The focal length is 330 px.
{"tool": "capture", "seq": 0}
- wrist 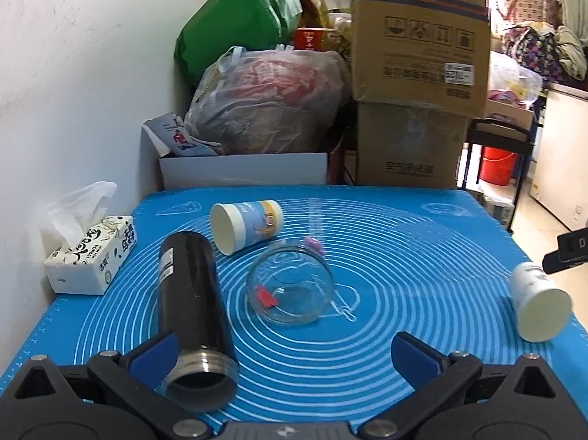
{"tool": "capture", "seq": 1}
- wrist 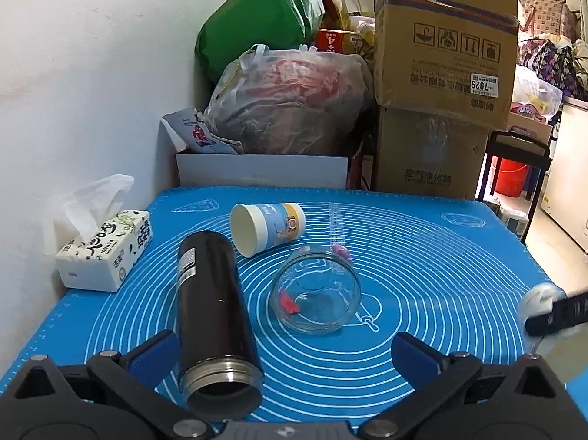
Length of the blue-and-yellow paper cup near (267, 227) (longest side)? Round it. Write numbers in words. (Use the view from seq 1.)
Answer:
ten centimetres
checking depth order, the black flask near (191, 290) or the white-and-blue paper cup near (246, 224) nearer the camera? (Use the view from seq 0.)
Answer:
the black flask
